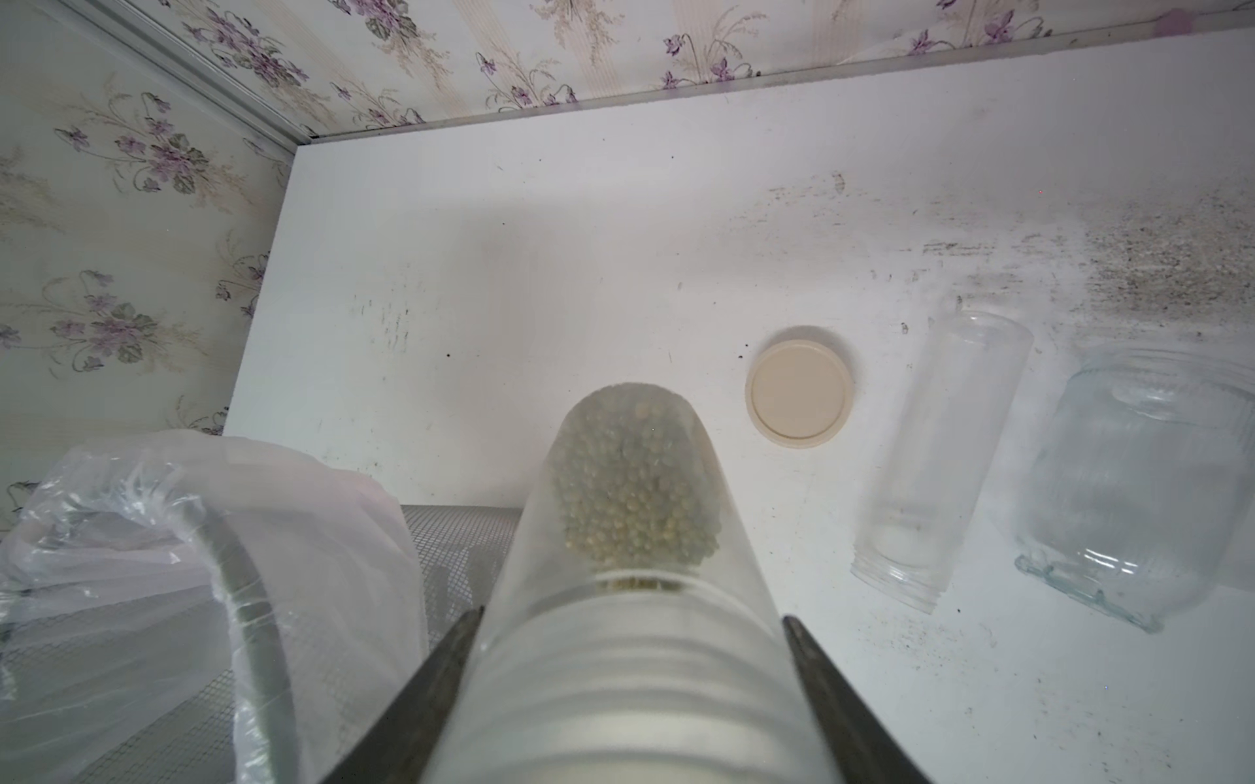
lens-to-tan lid located at (799, 387) distance: 35.2 centimetres
grip width for the tan lid located at (799, 387): 8.0 centimetres
